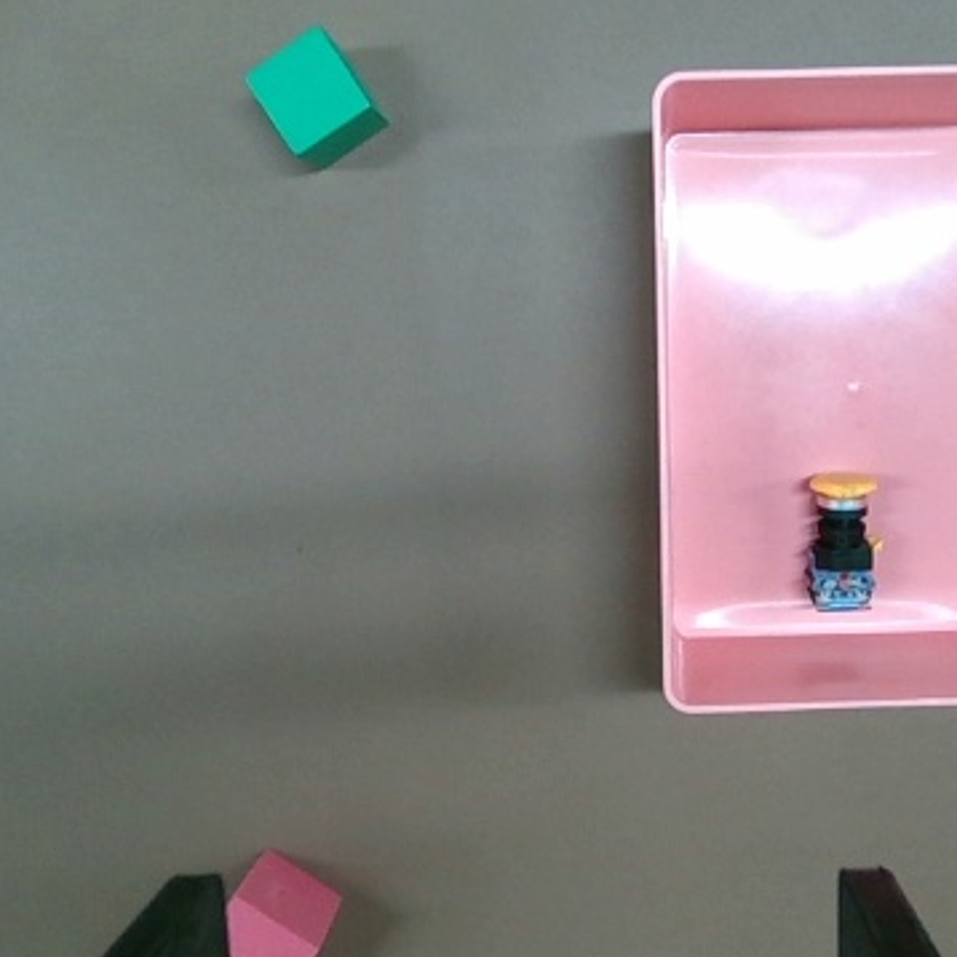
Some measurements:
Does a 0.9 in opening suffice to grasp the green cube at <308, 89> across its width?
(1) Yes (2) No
2
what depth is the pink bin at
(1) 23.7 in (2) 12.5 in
1
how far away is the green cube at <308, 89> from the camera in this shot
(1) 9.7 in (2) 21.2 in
2
